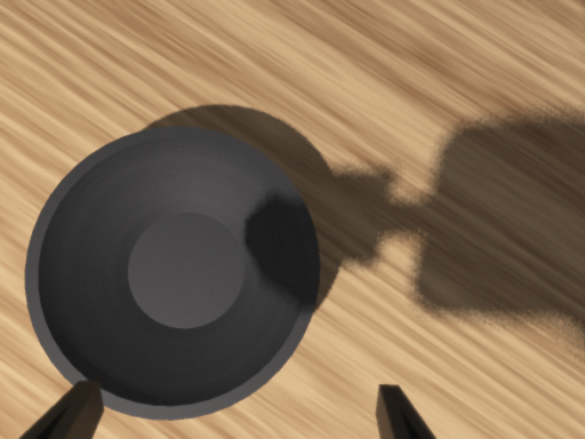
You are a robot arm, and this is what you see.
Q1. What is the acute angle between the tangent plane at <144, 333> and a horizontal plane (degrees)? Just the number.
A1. 38

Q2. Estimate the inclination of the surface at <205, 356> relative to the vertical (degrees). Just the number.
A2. 50

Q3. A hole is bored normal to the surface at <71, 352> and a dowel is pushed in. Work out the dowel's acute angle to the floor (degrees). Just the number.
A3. 34

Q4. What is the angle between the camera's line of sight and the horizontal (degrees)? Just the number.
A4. 81

